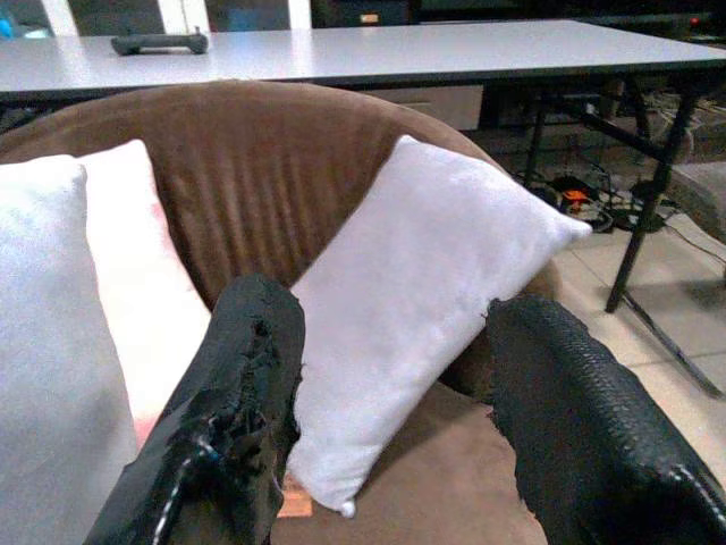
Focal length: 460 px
I'd like the distance from the camera to the spot at <354, 386>.
48.5 centimetres.

Tell me whether the spot at <453, 304> is closer to the camera than the spot at <228, 337>. (Y/N)
N.

Farther one, the spot at <364, 240> or the spot at <708, 181>?
The spot at <708, 181>.

Where along the depth axis is the spot at <677, 438>, counting from the camera?
6.0 centimetres.

Tell me if the spot at <145, 376> is beyond 20 centimetres from the camera. (Y/N)
Y.

